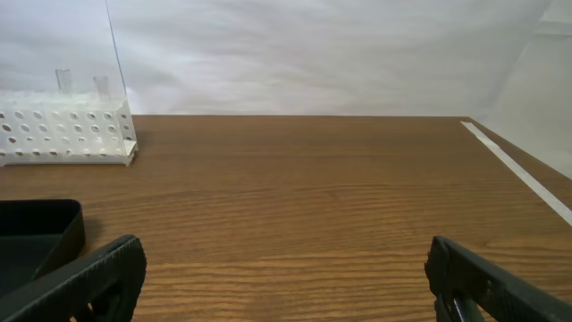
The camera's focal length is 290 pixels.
1. To get the rack at column 65, row 132 more centred, should the arm rotate the camera a bit right?
no
2. The rack at column 65, row 132 would fall on which page of a book spread, left or right, if the image is printed as-is?
left
